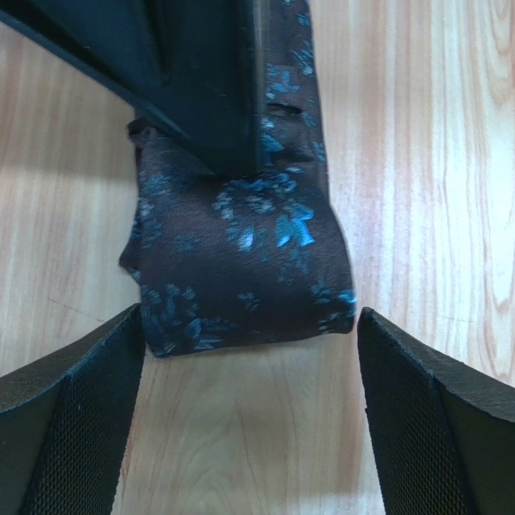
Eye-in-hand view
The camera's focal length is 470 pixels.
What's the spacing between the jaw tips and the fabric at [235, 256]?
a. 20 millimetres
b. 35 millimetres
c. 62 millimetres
b.
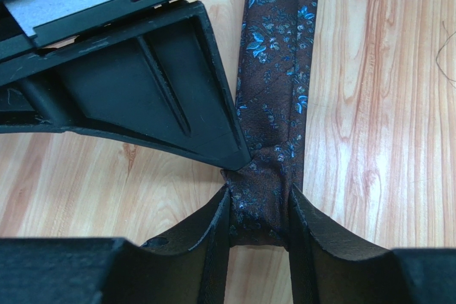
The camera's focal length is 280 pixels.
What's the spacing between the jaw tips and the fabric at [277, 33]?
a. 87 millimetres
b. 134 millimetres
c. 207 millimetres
a.
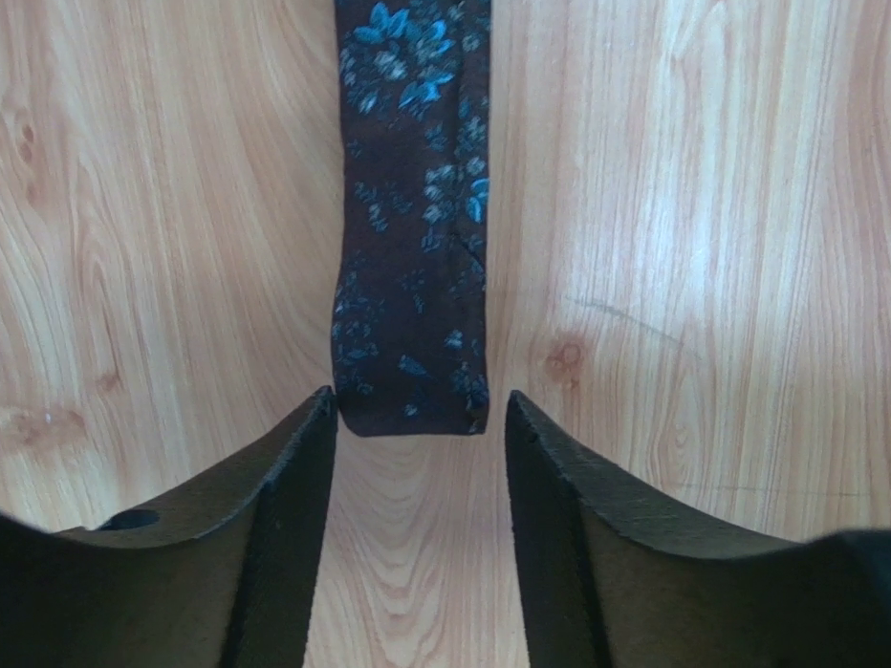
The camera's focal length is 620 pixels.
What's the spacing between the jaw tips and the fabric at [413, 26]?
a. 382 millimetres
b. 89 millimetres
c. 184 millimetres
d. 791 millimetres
b.
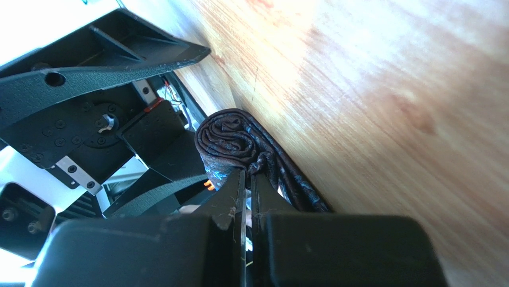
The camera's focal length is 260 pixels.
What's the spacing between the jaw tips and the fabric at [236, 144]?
19 millimetres.
